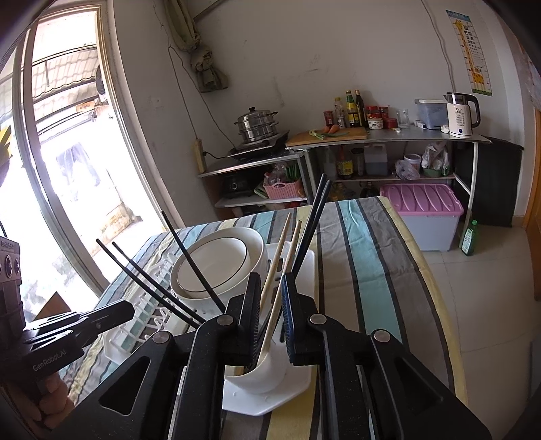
the white cup at column 260, row 371 distance from lens ... 15 centimeters
pixel column 213, row 113 camera depth ... 135 centimeters
viewer distance to pixel column 226, row 190 ... 139 centimeters
measured depth of pixel column 427, row 206 ... 84 centimeters
more remote of pixel column 256, row 220 and pixel column 422, row 175 ... Pixel column 422, row 175
